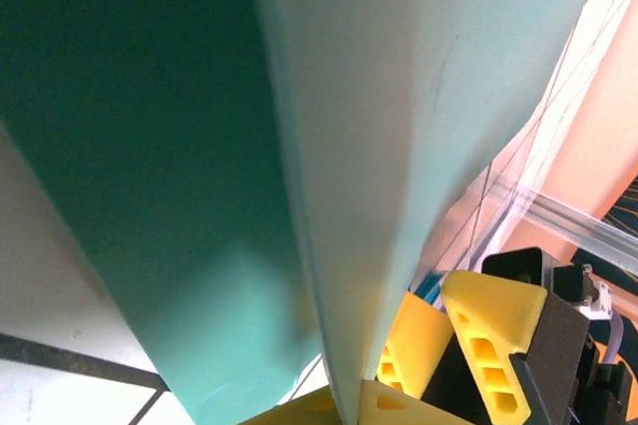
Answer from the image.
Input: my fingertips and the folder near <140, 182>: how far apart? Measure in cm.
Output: Distance is 6.2 cm.
